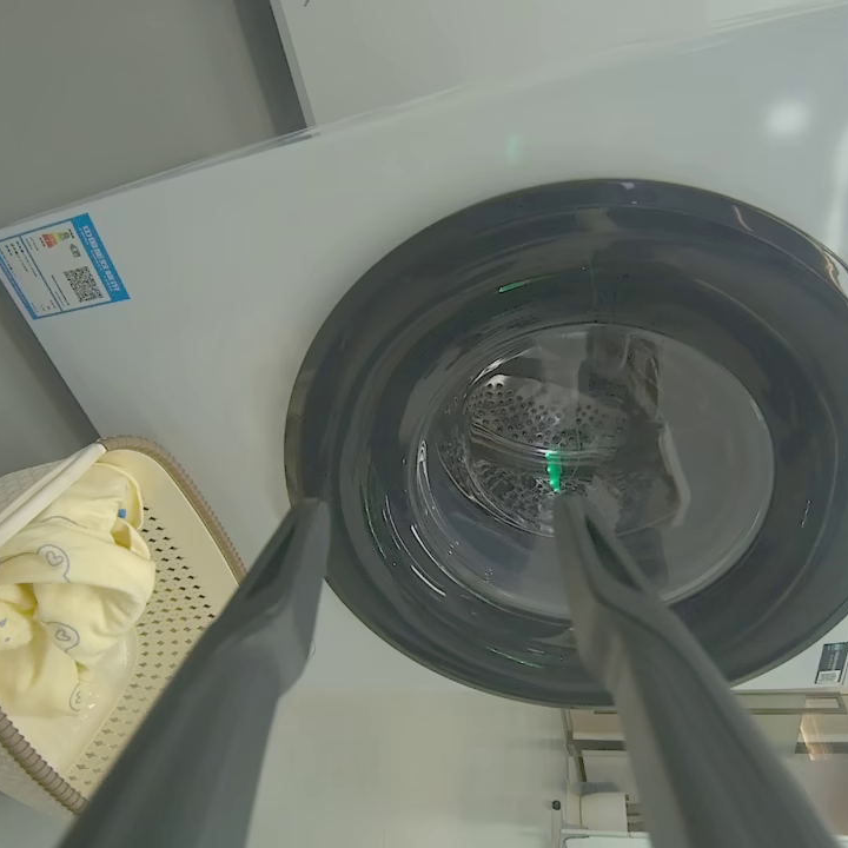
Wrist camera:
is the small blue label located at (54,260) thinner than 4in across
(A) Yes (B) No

A

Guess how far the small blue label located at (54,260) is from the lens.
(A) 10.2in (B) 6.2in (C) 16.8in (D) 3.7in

C

